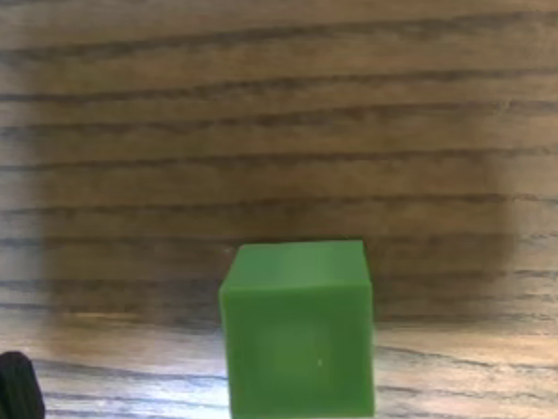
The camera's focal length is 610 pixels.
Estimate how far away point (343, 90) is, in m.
0.12
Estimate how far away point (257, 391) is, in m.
0.11
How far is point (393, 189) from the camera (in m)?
0.13
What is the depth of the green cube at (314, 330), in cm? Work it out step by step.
Real span ≈ 2.6 cm
Opposite edges: (223, 335), (372, 327)
Span in pixels = sqrt((372 - 223)^2 + (335 - 327)^2) = 149 px
Depth = focal length * real span / span in pixels = 610 * 2.6 / 149 = 10.6 cm
